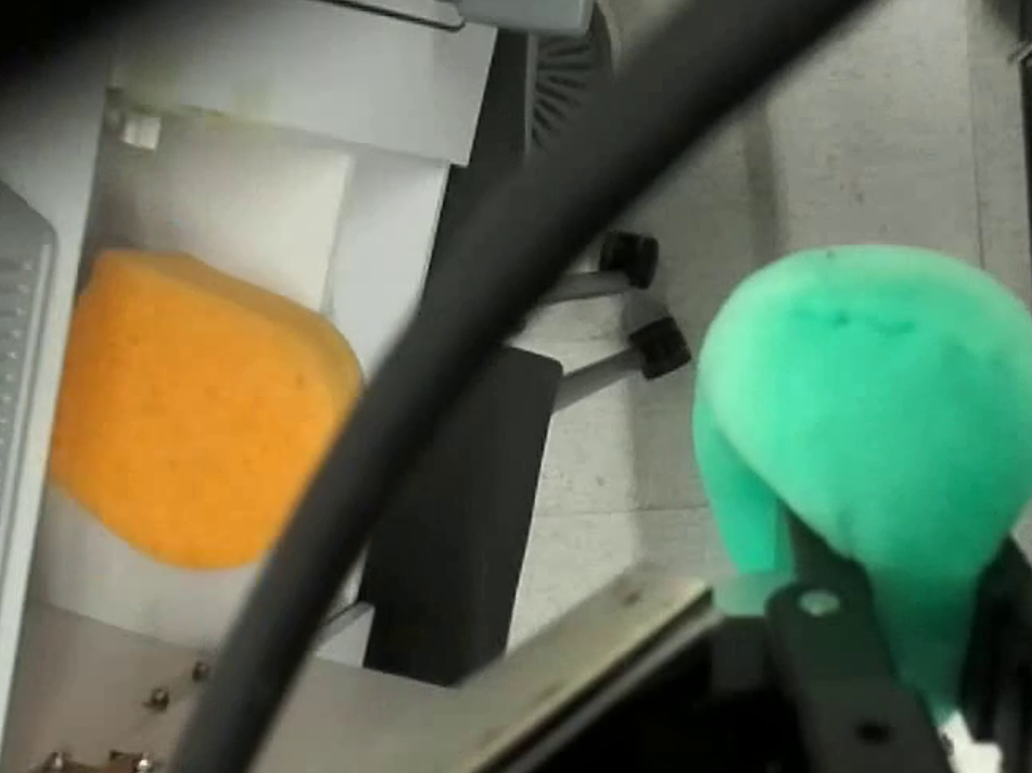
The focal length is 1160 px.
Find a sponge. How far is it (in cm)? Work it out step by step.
Pixel: (211, 384)
Edge pixels: (130, 542), (245, 284)
Apparent span = sqrt((245 - 130)^2 + (542 - 284)^2) = 282 px
Physical span ≈ 11.6 cm
Distance from the camera = focal length * physical span / apparent span = 1160 * 11.6 / 282 = 47.7 cm
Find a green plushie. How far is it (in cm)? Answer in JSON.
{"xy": [874, 384], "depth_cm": 14.3}
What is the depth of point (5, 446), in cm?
29.6
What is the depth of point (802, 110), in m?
1.084
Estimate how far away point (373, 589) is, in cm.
64.4
